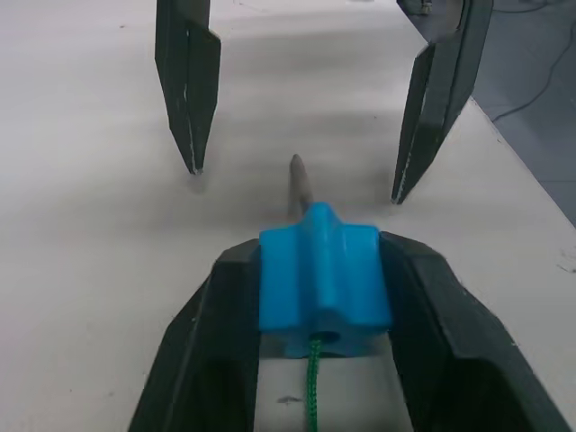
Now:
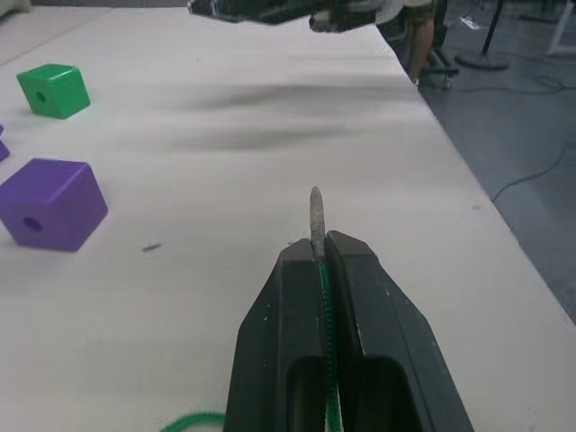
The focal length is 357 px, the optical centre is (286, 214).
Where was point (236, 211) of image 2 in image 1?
hidden
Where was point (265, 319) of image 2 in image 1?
on the gripper
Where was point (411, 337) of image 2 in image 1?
on the gripper
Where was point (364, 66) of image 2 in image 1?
[351, 12]
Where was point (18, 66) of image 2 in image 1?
out of view
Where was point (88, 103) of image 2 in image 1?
out of view
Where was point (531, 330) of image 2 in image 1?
out of view
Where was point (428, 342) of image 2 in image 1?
on the gripper
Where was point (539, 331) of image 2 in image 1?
out of view
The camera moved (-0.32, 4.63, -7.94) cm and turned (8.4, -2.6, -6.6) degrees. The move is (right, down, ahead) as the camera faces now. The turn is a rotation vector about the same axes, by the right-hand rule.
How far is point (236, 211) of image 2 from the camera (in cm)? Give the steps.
Match in image 1: hidden, so can't triangulate
Depth by eye ≈ 17.5 cm
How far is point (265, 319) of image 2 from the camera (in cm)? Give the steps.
Match in image 1: it moves with the camera, so can't triangulate
Depth by eye ≈ 6.8 cm
